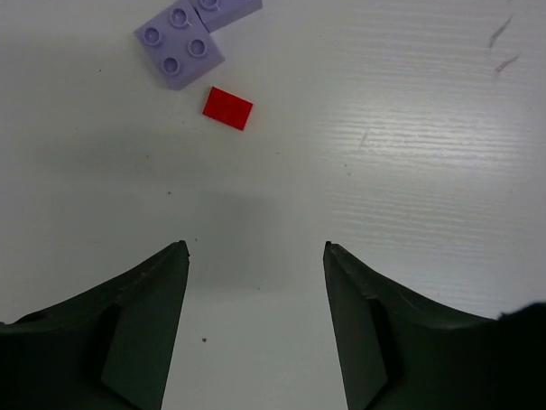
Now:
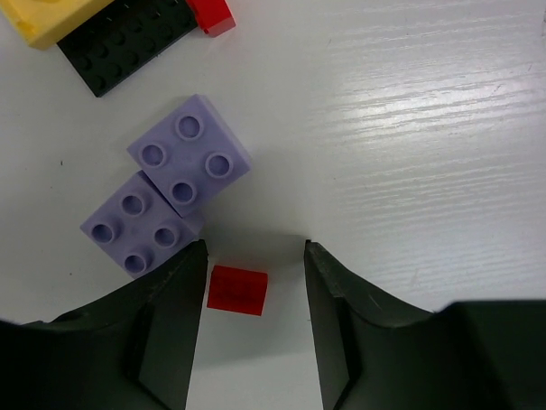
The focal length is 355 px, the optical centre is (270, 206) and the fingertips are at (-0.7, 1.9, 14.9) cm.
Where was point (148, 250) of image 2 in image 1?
[182, 57]
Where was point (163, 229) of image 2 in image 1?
[197, 41]
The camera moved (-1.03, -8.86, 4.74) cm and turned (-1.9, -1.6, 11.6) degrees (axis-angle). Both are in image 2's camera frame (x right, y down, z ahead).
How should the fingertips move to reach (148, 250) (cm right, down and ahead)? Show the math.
Match in image 1: (182, 57)
Lens distortion: small
With the camera's turn undone = (182, 57) rotated by (1.9, 1.6, -11.6) degrees = (162, 64)
Shift in y = 64 − 250 = -186 px
Pixels from centre = 64 − 206 = -142 px
Depth = (focal length × move down − pixels from centre × move ahead) / shift = (355 × (-8.86) − (-142) × 4.74) / (-186) = (-3145.3 − (-673.08)) / (-186) = -2472.22 / (-186) = 13.3 cm
Right of the camera = (x − centre x) × depth / focal length = (148 − 270) × 13.3 / 355 = -4.6 cm
Down from the camera = (y − centre y) × depth / focal length = (250 − 206) × 13.3 / 355 = 1.6 cm
From the fingertips = (right, down, depth) − fingertips = (-4.6, 1.6, 13.3) − (-0.7, 1.9, 14.9) = (-3.9, -0.3, -1.6) cm
Between the fingers? maybe
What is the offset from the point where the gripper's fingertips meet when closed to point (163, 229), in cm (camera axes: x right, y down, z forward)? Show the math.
Match in image 1: (197, 41)
Lens distortion: small
With the camera's turn undone = (197, 41) rotated by (1.9, 1.6, -11.6) degrees = (173, 45)
Shift in y = 45 − 229 = -184 px
Pixels from centre = 45 − 206 = -161 px
Depth = (focal length × move down − pixels from centre × move ahead) / shift = (355 × (-8.86) − (-161) × 4.74) / (-184) = (-3145.3 − (-763.14)) / (-184) = -2382.16 / (-184) = 12.9 cm
Right of the camera = (x − centre x) × depth / focal length = (163 − 270) × 12.9 / 355 = -3.9 cm
Down from the camera = (y − centre y) × depth / focal length = (229 − 206) × 12.9 / 355 = 0.8 cm
From the fingertips = (right, down, depth) − fingertips = (-3.9, 0.8, 12.9) − (-0.7, 1.9, 14.9) = (-3.2, -1.1, -2.0) cm
Between the fingers? no
